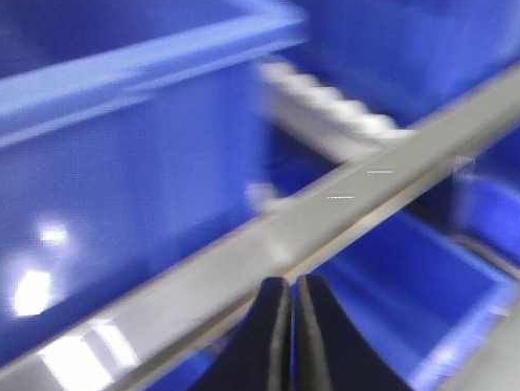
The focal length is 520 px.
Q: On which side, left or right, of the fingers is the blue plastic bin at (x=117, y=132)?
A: left
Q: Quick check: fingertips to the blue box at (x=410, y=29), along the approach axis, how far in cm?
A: 41.8 centimetres
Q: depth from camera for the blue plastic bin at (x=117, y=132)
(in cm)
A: 26.2 centimetres
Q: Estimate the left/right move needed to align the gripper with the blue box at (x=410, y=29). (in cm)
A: right by 12.1 centimetres
